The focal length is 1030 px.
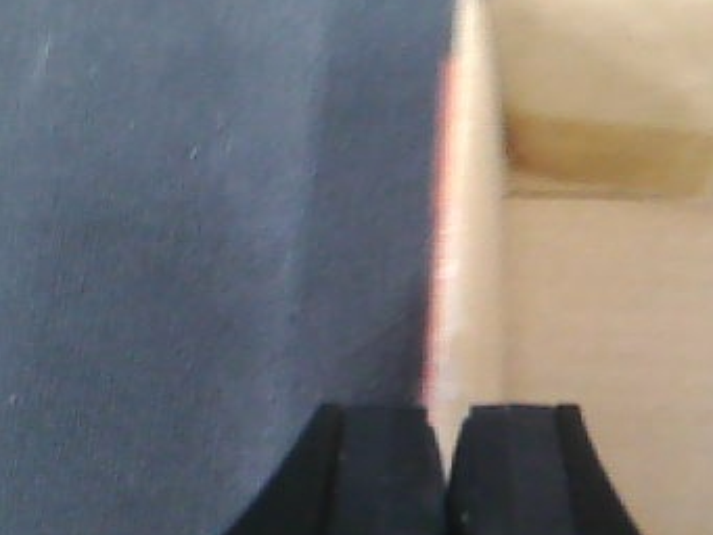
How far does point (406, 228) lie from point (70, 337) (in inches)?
4.37

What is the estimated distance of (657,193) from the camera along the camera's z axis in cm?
30.7

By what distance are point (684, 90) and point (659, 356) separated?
85 millimetres

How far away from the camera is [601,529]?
0.09m

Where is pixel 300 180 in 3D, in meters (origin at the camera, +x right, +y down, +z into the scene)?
(-0.019, -0.028, 0.338)

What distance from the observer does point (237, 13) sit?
35.7 cm

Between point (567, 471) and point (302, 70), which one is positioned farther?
point (302, 70)

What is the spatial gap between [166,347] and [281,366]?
3.7 centimetres

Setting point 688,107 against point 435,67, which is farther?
point 435,67

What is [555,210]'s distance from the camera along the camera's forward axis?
0.32 metres

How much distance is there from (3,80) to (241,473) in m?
0.16

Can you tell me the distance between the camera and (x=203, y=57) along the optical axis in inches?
13.97

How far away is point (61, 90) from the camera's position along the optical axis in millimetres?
360

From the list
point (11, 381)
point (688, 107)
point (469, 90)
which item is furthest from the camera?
point (11, 381)

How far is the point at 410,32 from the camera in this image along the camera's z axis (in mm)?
345

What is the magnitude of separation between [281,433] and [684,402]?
0.12 m

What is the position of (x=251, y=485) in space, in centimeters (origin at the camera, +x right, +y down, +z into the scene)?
(-3.1, 6.4, 31.5)

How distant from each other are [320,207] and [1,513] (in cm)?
13.1

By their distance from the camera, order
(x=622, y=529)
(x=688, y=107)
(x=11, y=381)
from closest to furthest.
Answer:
1. (x=622, y=529)
2. (x=688, y=107)
3. (x=11, y=381)

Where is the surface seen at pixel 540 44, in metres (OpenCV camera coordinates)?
(0.044, -0.054, 0.243)

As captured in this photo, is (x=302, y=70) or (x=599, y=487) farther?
(x=302, y=70)

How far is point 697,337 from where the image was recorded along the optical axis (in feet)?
0.99

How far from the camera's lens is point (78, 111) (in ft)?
1.17
